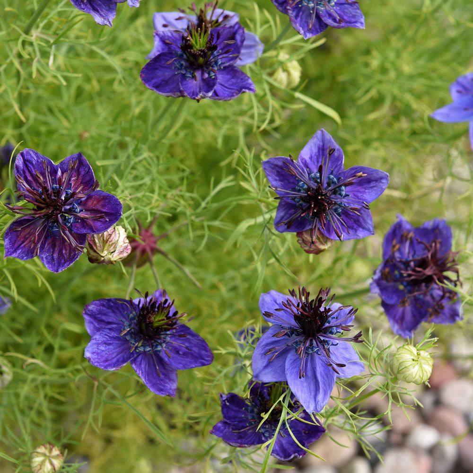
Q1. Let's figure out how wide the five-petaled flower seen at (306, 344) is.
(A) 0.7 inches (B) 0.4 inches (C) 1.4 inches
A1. (C)

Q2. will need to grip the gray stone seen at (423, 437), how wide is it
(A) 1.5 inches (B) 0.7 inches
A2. (B)

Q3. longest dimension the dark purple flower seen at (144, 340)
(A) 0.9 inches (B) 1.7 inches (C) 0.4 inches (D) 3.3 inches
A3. (B)

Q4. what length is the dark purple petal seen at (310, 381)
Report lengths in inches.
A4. 0.8 inches

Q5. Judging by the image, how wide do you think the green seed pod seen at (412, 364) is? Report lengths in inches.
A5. 0.5 inches

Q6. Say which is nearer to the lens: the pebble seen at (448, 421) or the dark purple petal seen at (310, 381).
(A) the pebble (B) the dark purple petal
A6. (B)

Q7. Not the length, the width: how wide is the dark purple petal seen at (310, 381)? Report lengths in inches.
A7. 0.5 inches

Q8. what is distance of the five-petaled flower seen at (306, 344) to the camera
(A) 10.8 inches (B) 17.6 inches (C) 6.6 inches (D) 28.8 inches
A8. (A)

